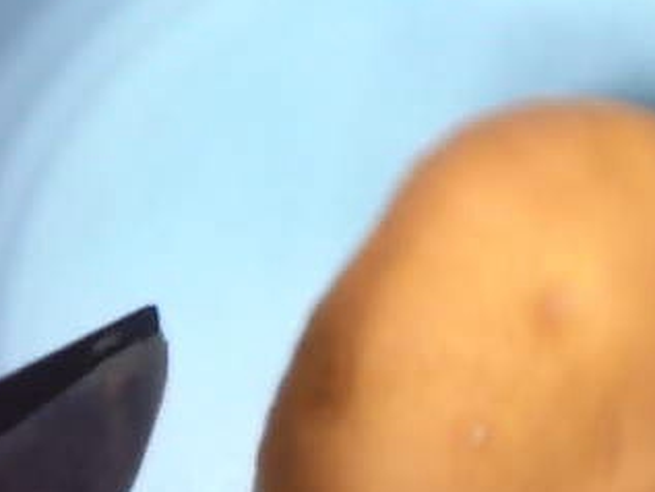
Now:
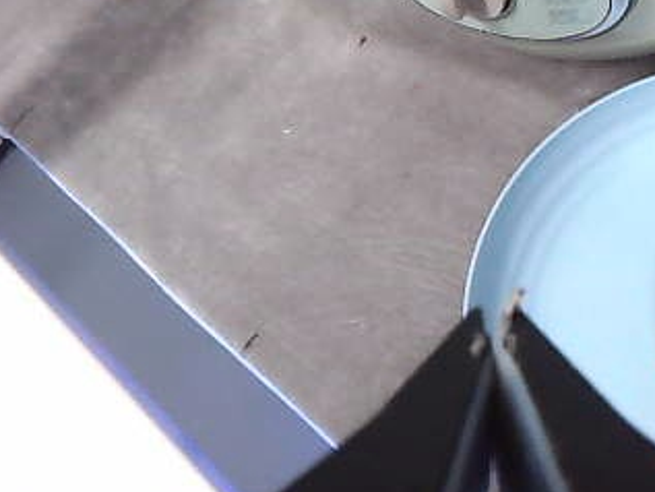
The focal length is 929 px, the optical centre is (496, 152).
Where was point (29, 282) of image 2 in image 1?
out of view
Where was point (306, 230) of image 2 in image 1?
out of view
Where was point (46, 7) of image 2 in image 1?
out of view
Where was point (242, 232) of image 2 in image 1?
out of view
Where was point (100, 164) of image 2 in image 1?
out of view
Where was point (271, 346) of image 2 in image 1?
out of view
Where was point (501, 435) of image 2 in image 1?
on the gripper
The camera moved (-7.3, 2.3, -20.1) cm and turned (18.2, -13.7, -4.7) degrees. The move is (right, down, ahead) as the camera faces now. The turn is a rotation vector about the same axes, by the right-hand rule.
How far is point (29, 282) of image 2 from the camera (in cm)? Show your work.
In image 1: out of view, so can't triangulate
Depth by eye ~ 47.6 cm
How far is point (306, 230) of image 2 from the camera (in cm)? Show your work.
In image 1: out of view, so can't triangulate
Depth by eye ~ 43.0 cm
